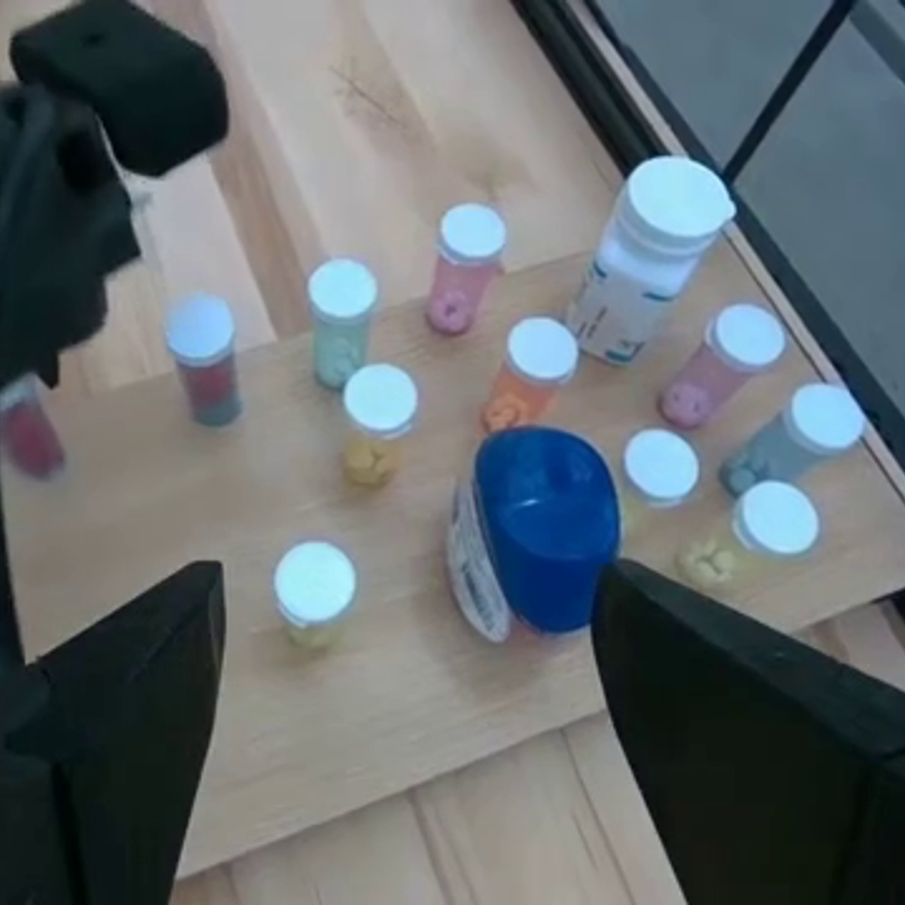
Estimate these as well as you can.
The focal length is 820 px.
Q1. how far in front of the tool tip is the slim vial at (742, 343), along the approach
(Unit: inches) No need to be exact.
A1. roughly 8 inches

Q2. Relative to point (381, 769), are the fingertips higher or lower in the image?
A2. higher

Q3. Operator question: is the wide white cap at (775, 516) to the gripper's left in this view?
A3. no

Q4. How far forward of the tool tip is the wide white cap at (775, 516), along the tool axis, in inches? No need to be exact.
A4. roughly 6 inches

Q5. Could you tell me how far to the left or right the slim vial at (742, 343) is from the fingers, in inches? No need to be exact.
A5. right 6 inches

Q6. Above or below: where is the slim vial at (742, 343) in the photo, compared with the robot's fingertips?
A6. above

